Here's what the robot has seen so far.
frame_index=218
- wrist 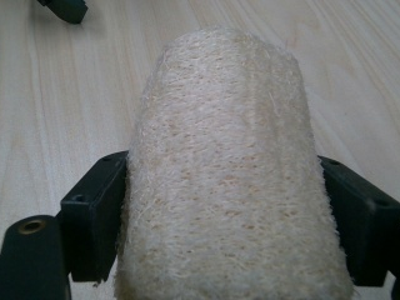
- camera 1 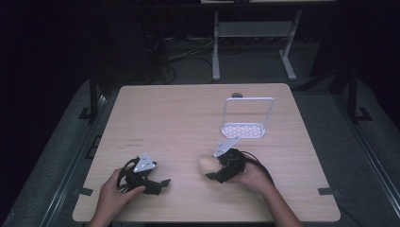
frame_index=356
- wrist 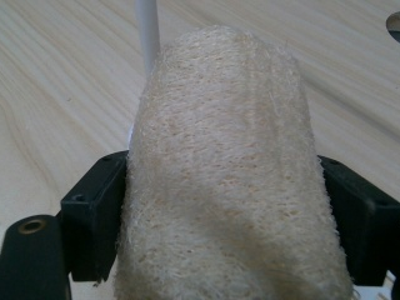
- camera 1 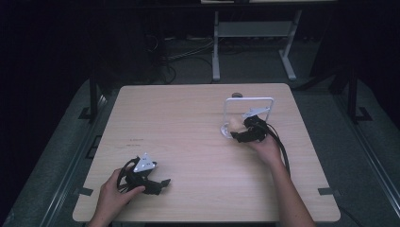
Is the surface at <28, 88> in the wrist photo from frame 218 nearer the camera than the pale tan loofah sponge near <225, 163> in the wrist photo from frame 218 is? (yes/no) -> no
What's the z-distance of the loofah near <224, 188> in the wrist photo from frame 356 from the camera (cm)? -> about 5.5 cm
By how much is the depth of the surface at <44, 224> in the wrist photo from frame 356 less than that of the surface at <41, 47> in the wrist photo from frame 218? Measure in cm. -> 10.9 cm
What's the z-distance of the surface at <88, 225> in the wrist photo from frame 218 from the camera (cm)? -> about 6.4 cm
